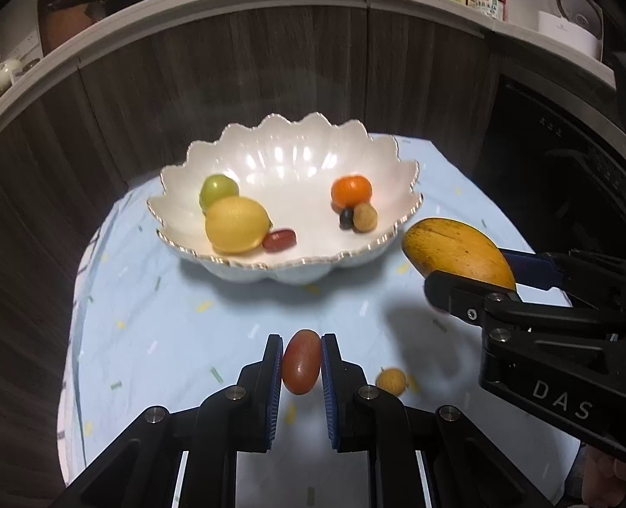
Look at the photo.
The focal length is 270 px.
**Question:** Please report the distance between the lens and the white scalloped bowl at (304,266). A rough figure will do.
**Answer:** 18 cm, roughly.

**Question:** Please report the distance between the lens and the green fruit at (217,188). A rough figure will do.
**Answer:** 27 cm, roughly.

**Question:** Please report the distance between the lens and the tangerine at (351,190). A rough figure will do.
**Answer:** 27 cm, roughly.

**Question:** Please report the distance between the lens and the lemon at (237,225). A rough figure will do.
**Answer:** 23 cm, roughly.

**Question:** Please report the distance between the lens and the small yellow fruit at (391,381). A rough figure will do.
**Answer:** 17 cm, roughly.

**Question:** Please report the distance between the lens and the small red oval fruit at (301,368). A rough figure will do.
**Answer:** 10 cm, roughly.

